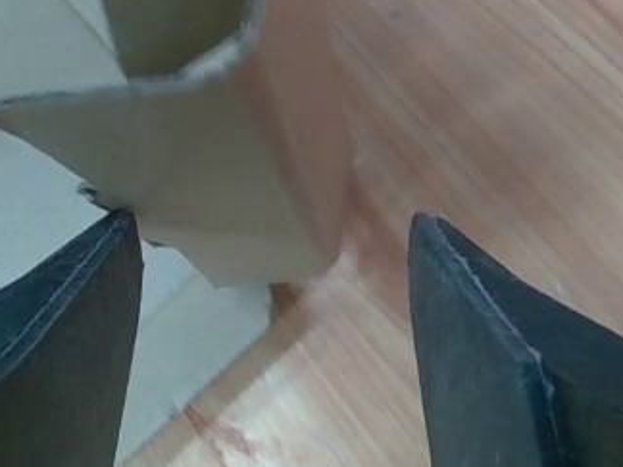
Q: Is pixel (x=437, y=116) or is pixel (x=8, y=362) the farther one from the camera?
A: Pixel (x=437, y=116)
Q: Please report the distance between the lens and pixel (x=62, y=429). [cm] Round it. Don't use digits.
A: Ten centimetres
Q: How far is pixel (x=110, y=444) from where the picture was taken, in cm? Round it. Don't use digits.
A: Thirteen centimetres
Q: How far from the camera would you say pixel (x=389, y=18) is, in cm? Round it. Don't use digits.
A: Twenty-two centimetres
